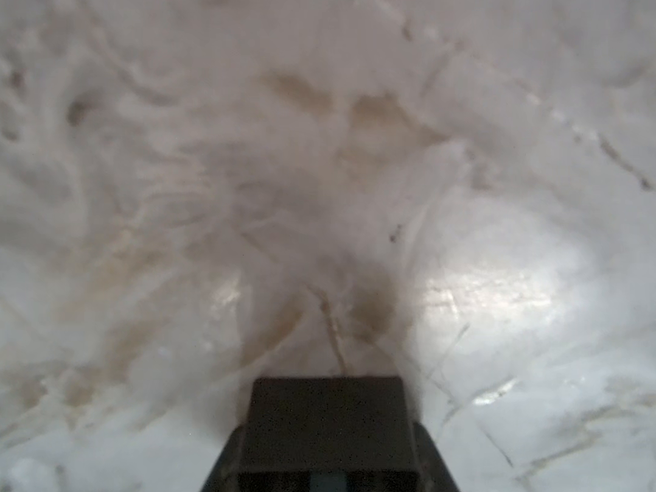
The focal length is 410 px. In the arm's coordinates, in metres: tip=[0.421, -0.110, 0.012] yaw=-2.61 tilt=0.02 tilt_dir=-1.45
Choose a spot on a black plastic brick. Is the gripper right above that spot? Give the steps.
Black plastic brick: at (325, 420)
Going straight down, the gripper lands at: (331, 440)
Error right in the picture ≈ -0.001 m
Error up in the picture ≈ 0.019 m
Picture right, in the arm's axes = (cos(yaw), sin(yaw)) = (cos(-2.61), sin(-2.61)) = (-0.862, -0.507)
Picture up, in the arm's axes = (-sin(yaw), cos(yaw)) = (0.507, -0.862)
Move = error right * picture right + error up * picture up = -0.001 * (-0.862, -0.507) + 0.019 * (0.507, -0.862) = (0.010, -0.016) m
Target = tip + move = (0.421, -0.110) + (0.010, -0.016) = (0.431, -0.126) m
Distance to move = sqrt(0.010^2 + (-0.016)^2) = 0.019 m
Lined up (within 0.02 m)? 0.019 < 0.02, so yes
